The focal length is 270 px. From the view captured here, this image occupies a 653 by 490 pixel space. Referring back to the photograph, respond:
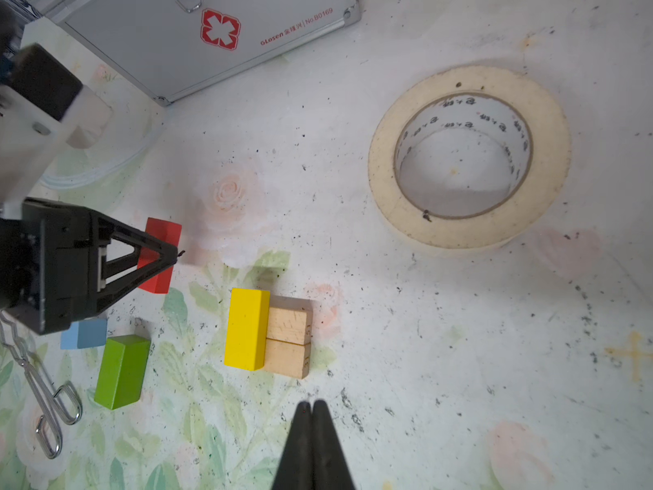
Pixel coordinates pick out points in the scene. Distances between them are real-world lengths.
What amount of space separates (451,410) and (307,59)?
315 millimetres

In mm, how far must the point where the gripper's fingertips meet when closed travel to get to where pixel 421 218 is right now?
136

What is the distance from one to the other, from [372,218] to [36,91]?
0.735 ft

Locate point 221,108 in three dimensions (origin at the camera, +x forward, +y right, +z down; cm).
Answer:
(30.9, -11.8, -14.2)

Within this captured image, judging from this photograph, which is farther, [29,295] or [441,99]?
[441,99]

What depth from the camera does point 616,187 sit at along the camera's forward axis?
0.615ft

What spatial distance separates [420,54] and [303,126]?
115 millimetres

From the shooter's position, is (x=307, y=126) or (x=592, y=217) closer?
(x=592, y=217)

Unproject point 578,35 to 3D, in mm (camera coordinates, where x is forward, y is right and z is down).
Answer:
(211, 176, -137)

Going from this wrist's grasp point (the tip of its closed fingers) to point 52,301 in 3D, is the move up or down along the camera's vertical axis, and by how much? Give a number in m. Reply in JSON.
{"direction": "up", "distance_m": 0.027}

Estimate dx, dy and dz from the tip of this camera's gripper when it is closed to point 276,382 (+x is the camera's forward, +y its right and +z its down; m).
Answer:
(0.142, -0.038, 0.058)

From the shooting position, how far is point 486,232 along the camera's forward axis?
0.172 meters

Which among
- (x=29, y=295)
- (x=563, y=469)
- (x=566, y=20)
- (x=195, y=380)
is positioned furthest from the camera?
(x=195, y=380)

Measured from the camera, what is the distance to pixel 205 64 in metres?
0.291

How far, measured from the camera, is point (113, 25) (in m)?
0.245

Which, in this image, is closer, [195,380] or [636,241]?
[636,241]

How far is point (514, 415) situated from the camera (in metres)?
0.180

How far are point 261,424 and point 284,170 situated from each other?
0.217 metres

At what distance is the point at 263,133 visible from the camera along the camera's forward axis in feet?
0.934

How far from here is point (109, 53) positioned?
0.268m

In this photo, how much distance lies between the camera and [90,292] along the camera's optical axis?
0.161 meters

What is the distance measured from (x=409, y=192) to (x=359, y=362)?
133 millimetres

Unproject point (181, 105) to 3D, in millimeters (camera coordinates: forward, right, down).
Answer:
(332, -177, -158)

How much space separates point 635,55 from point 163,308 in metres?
0.430

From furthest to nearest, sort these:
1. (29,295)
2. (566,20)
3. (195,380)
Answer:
(195,380)
(566,20)
(29,295)

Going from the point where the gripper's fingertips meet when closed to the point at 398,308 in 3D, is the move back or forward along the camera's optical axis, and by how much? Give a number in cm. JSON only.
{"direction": "forward", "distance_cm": 12.2}

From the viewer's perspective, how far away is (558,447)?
0.171 m
